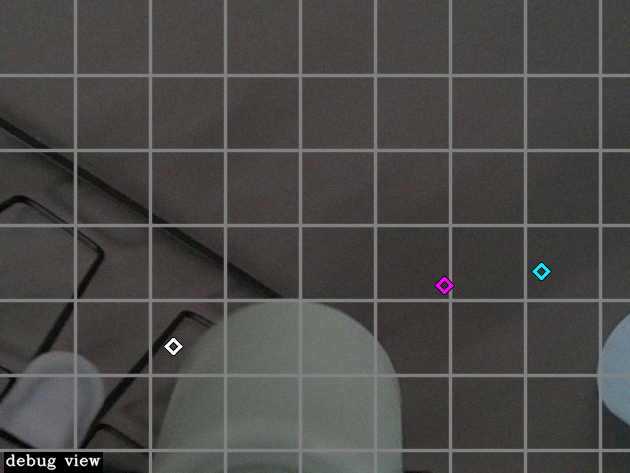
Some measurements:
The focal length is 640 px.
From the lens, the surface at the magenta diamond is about 12 inches away.
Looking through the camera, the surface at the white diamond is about 12 inches away.
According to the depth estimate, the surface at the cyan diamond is 13 inches from the camera.
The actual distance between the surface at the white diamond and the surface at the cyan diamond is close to 7 inches.
